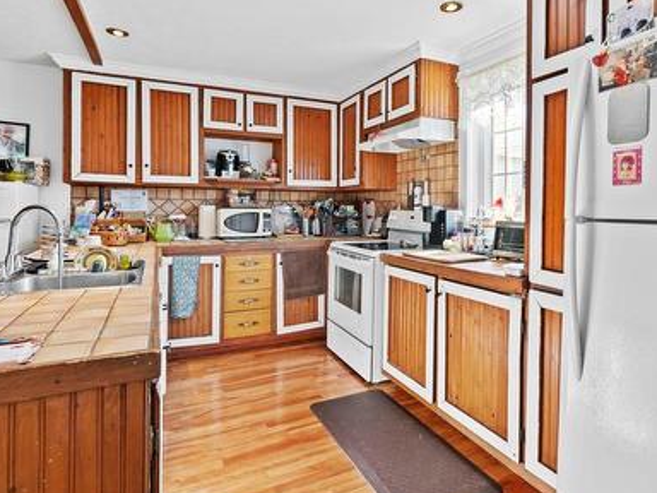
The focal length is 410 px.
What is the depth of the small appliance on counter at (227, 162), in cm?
368.9
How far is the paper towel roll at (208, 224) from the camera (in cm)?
364.5
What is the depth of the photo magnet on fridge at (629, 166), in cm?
100.2
